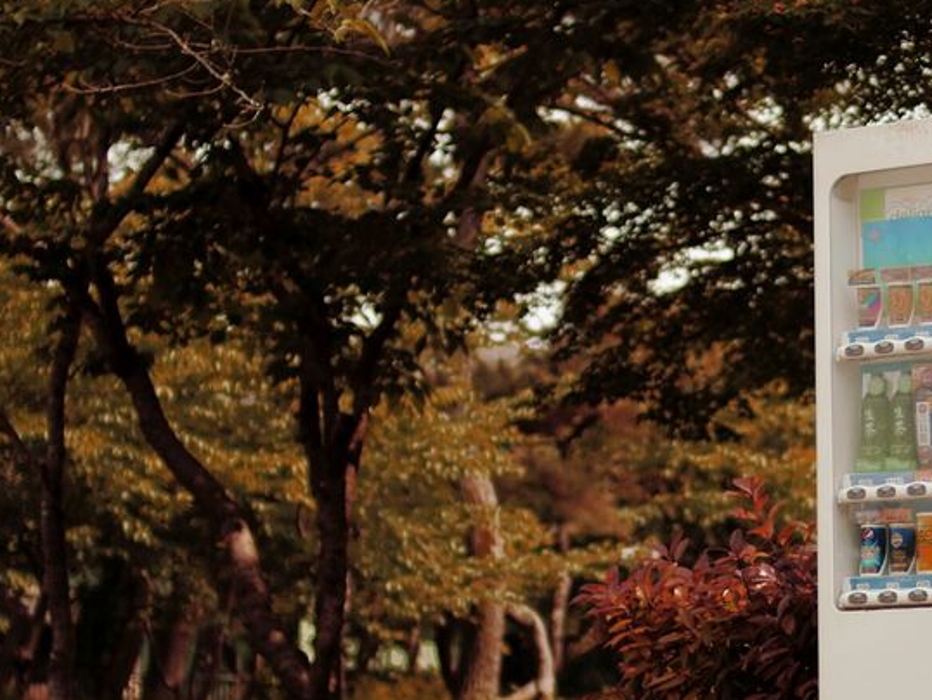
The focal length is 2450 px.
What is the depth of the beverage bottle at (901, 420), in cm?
805.5
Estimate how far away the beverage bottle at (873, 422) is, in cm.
809.4
